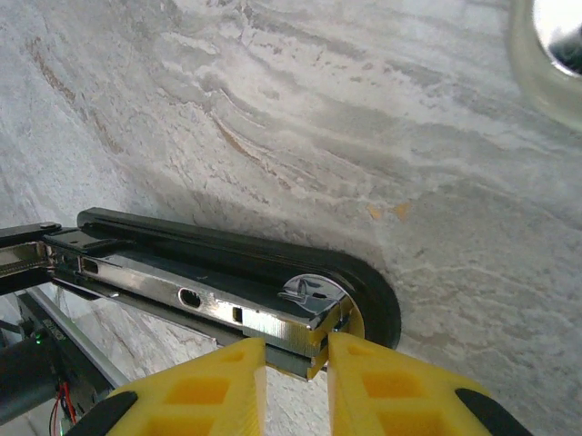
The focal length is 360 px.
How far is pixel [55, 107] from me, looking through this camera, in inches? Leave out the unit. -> 8.7
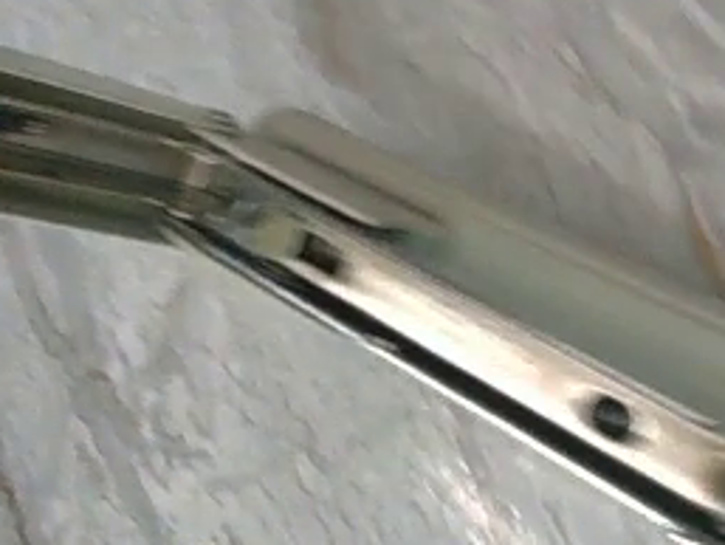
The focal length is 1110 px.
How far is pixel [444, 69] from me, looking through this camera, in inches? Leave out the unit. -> 8.5
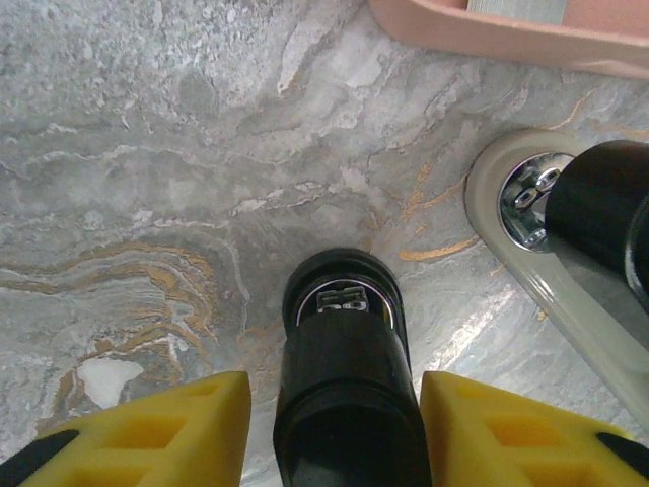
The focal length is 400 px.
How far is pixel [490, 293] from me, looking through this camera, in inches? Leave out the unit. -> 4.9
